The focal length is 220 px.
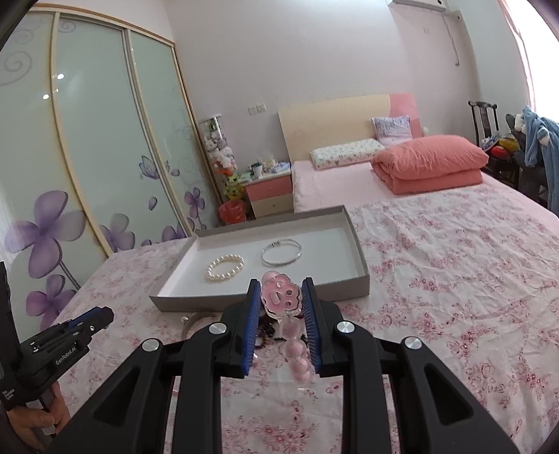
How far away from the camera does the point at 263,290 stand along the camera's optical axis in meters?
0.120

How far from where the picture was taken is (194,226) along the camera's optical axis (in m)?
1.848

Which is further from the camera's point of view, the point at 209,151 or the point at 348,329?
the point at 209,151

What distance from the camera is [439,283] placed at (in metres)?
0.225

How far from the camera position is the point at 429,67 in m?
1.616

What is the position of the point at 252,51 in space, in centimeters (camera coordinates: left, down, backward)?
(28.6, -180.0, -176.2)

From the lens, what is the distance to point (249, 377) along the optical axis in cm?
19.3

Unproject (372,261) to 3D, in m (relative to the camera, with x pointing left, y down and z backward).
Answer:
(-0.136, 0.050, -0.303)

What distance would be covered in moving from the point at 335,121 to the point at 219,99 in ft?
4.036

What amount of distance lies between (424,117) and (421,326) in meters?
2.648

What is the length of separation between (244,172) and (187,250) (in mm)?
2038

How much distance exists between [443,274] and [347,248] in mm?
160

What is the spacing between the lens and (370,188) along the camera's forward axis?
128.1 cm

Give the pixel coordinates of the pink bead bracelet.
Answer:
[281, 302]

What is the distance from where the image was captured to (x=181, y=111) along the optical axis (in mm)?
1888

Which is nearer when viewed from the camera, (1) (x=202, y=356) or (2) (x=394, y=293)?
(1) (x=202, y=356)

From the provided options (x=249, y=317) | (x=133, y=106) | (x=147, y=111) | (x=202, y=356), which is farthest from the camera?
(x=147, y=111)

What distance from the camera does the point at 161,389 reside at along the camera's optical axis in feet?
0.167
